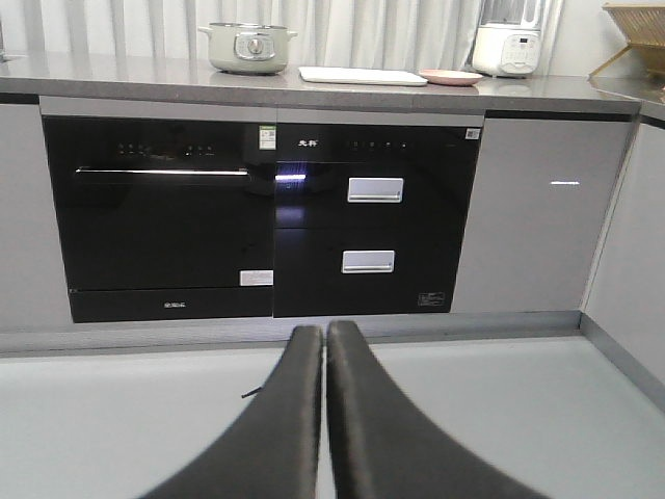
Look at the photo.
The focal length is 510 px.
**Question:** Where in the image do you see the wooden rack, and how far from the camera (in metres)? If something is missing from the image, reply "null".
**Answer:** 636,35, 1.93 m

**Question:** Tell me the distance from the viewpoint to the point at 543,420.
**Answer:** 1.42 m

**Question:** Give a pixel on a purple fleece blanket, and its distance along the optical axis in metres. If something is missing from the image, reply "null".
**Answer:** null

**Question:** Can you see the white appliance? Write 1 for yes and 0 for no.
**Answer:** 1

**Question:** Is the point at 328,295 nearer the camera than the point at 135,200, or is it the reverse?
**Answer:** The point at 135,200

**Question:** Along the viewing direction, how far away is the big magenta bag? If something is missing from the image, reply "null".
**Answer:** null

**Question:** Locate the round pink plate and estimate the distance from the camera (metres). If something is missing from the image, reply "null".
**Answer:** 452,77, 1.56 m

**Question:** depth from camera for the cream-white tray
If something is missing from the image, reply "null".
**Answer:** 1.65 m

